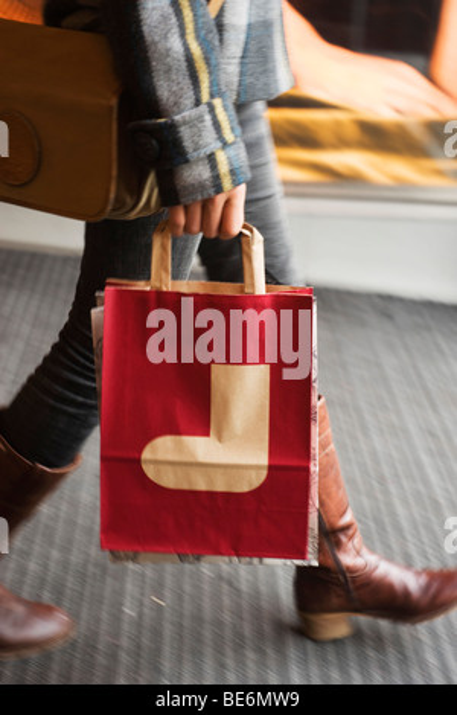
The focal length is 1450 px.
<question>From the camera, how far is the boot heel? Answer in a sentence.</question>
<answer>I'd say 170 cm.</answer>
<question>How far from the camera would you say the surface at x=239, y=473 is? Tell me briefly.</question>
<answer>146 cm or so.</answer>
<question>How far from the camera would you say the shopping bag handle is? Answer in a sentence.</question>
<answer>The shopping bag handle sits about 142 cm away.</answer>
<question>From the camera, how far is the red shopping bag? Answer in a sentence.</question>
<answer>I'd estimate 144 cm.</answer>
